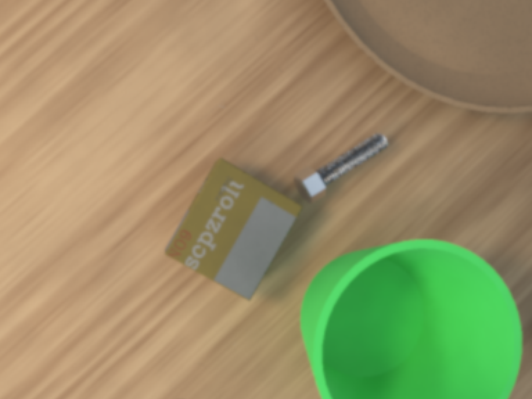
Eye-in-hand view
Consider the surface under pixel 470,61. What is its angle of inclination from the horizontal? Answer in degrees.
0
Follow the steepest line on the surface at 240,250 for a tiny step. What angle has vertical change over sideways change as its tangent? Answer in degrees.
0
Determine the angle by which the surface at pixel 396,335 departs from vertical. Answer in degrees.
90
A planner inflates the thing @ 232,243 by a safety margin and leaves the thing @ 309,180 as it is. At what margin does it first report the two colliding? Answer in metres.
0.009
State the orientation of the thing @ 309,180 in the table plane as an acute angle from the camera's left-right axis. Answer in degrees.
31
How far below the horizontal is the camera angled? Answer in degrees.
78
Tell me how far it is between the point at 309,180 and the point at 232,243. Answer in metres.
0.062
